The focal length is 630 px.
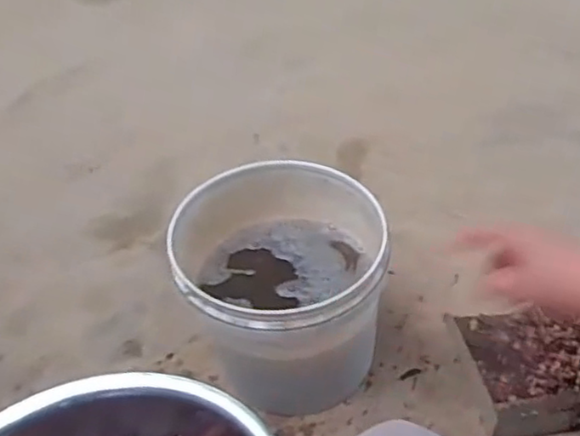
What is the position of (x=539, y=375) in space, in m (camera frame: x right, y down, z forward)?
(0.408, 0.254, 0.958)

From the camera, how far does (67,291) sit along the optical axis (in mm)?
1284

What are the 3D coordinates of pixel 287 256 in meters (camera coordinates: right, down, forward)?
(0.004, 0.064, 1.018)

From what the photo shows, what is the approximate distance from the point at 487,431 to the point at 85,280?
79.7 cm

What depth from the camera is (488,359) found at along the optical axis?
1008 mm

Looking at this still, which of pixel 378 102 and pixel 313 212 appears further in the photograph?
pixel 378 102

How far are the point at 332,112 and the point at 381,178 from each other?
24.5cm

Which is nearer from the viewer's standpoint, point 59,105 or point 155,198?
point 155,198

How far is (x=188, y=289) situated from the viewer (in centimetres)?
87.6

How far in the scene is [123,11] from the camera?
81.84 inches

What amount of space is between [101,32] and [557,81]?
1245mm

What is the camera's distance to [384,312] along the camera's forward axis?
1.14 m

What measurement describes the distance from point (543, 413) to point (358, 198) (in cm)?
43.4

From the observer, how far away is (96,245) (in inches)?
53.91

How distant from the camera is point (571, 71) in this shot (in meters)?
1.51

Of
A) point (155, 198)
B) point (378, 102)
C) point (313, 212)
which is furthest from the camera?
point (378, 102)

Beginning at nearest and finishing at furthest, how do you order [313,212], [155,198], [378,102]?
[313,212] → [155,198] → [378,102]

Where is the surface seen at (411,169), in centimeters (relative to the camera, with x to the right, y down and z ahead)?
(28.1, -10.7, 144.7)

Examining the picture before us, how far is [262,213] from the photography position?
101.5 cm

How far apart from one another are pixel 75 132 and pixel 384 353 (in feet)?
3.16

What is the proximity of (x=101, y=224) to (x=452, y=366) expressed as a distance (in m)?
0.78

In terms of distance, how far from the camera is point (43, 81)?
1818 millimetres
